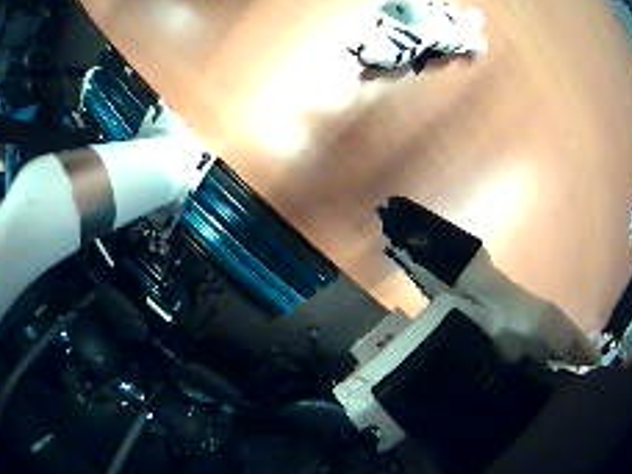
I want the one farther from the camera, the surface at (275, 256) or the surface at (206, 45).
the surface at (275, 256)
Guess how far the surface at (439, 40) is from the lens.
approximately 110 mm
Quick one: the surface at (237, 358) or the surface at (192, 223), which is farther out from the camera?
the surface at (237, 358)
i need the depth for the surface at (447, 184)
approximately 201 mm
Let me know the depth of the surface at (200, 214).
approximately 295 mm
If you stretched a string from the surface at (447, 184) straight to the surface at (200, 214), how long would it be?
approximately 336 mm
